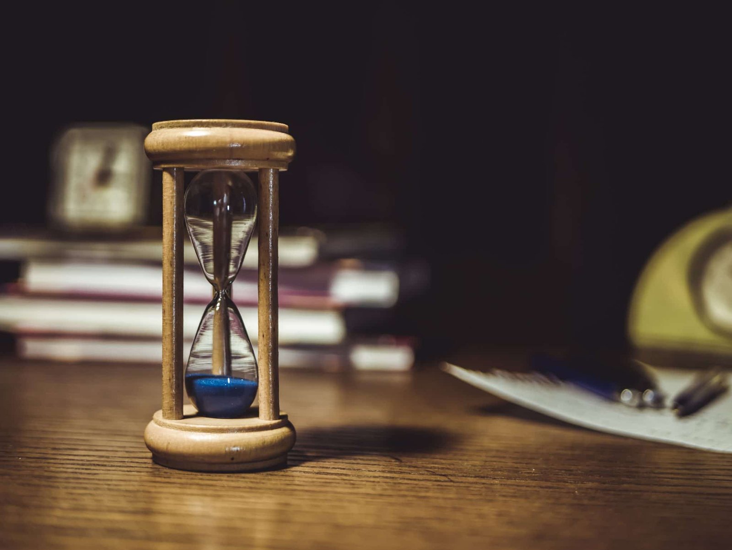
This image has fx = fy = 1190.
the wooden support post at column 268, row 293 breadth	0.6 centimetres.
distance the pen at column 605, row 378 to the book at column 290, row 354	16.8 centimetres.
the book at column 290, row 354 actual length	19.5 centimetres.
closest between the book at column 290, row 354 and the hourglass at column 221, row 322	The hourglass.
